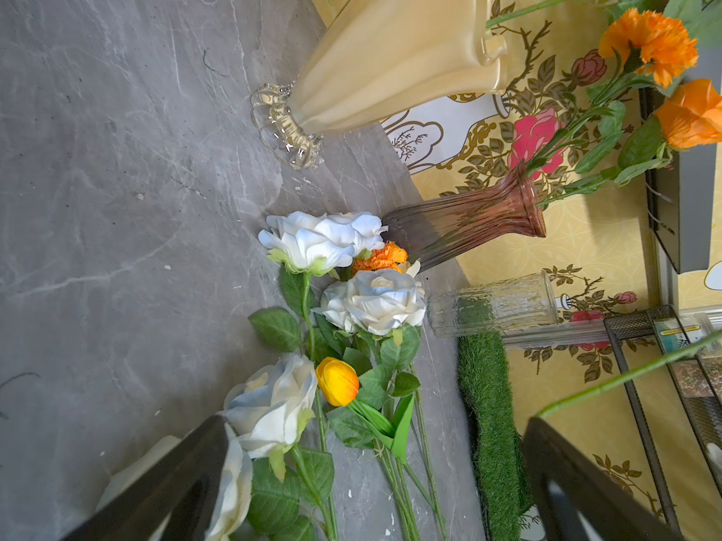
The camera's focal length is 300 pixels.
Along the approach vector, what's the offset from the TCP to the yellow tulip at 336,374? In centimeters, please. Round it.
14 centimeters.

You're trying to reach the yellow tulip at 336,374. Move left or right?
Left.

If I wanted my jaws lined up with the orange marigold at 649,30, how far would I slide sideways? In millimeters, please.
Right: 234 millimeters.

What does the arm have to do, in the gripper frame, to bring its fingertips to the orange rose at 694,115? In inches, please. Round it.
Right: 13 inches / up: 3 inches / forward: 11 inches.

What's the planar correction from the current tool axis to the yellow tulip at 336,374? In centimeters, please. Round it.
Left: 3 centimeters / down: 12 centimeters.

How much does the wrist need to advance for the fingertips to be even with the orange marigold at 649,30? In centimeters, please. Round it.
24 centimeters.

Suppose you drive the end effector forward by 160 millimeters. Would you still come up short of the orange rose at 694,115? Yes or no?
Yes.

